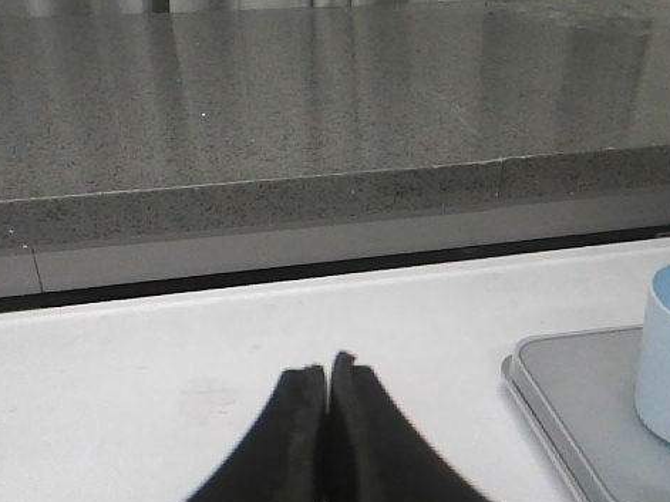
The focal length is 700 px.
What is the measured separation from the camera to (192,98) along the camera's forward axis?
695 mm

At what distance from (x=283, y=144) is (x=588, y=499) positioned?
35.9cm

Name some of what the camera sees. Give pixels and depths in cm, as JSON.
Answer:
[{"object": "scale", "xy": [581, 427], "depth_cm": 39.5}]

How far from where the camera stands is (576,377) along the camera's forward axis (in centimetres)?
43.1

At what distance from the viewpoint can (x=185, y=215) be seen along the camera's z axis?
531 millimetres

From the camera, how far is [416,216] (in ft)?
1.931

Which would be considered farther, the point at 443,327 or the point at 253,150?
the point at 253,150

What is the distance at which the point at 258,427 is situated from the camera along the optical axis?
0.097 metres

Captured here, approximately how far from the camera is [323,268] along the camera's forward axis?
1.961 feet

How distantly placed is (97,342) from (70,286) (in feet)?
0.214

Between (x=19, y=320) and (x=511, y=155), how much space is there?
410 mm

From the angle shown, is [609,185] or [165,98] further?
[165,98]

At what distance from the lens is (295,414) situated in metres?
0.101

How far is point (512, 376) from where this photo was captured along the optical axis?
1.476 feet

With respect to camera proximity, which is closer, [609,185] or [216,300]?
[216,300]

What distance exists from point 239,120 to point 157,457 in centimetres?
33.2

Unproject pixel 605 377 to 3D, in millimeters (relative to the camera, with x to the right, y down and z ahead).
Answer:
(165, 77, 431)

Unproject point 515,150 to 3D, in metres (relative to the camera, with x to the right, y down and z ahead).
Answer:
(0.149, -0.084, 0.580)
